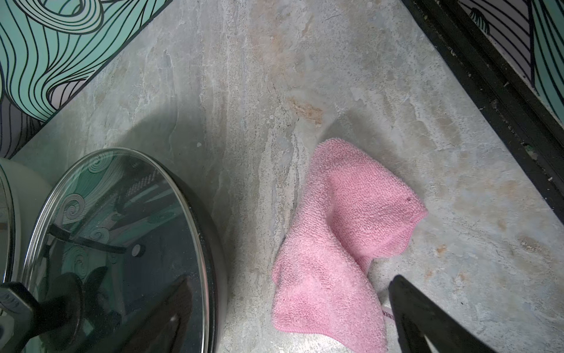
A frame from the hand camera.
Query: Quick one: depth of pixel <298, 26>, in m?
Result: about 0.272 metres
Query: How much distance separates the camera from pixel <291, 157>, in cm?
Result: about 25.5 centimetres
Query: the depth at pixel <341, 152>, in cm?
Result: about 20.0 centimetres
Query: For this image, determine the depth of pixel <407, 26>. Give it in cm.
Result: about 23.0 centimetres
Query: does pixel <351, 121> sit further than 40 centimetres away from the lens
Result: no
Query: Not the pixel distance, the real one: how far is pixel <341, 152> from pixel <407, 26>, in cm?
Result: about 16.6 centimetres
